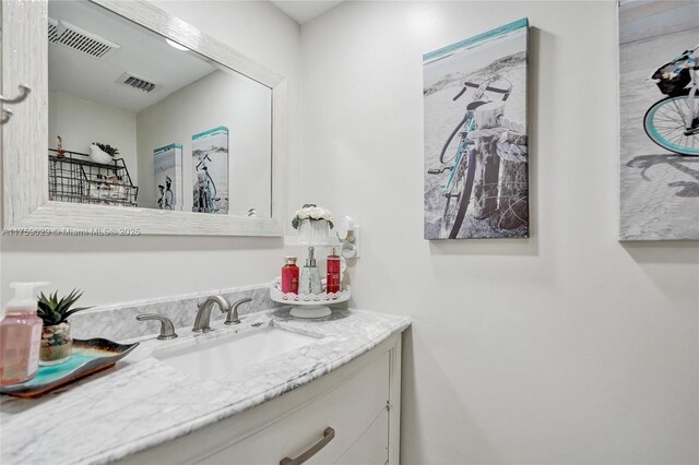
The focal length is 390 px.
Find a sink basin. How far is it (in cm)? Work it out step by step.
Position in the image: (233, 352)
Endpoints: (161, 360), (316, 338)
Span in pixels = √((316 - 161)² + (360 - 338)²) = 157 px
Physical span ≈ 43.9 cm
Depth = focal length · physical span / span in pixels = 390 · 43.9 / 157 = 109.1 cm
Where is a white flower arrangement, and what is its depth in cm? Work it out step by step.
Position in the image: (311, 215)
Endpoints: (294, 215), (331, 214)
Span in pixels = √((331 - 294)² + (215 - 214)²) = 37 px
Physical span ≈ 12.1 cm
Depth = focal length · physical span / span in pixels = 390 · 12.1 / 37 = 127.5 cm
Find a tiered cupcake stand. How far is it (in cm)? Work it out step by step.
Position in the image: (308, 301)
Endpoints: (270, 297), (348, 299)
Span in pixels = √((348 - 270)² + (299 - 297)²) = 78 px
Physical span ≈ 25.1 cm
Depth = focal length · physical span / span in pixels = 390 · 25.1 / 78 = 125.5 cm
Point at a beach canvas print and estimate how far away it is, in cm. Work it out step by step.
Position in the image: (477, 136)
Endpoints: (471, 237), (482, 34)
Span in pixels = √((482 - 471)² + (237 - 34)²) = 203 px
Physical span ≈ 56.7 cm
Depth = focal length · physical span / span in pixels = 390 · 56.7 / 203 = 108.9 cm
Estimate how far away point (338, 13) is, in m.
1.403
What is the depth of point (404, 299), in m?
1.235
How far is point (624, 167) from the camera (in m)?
0.902
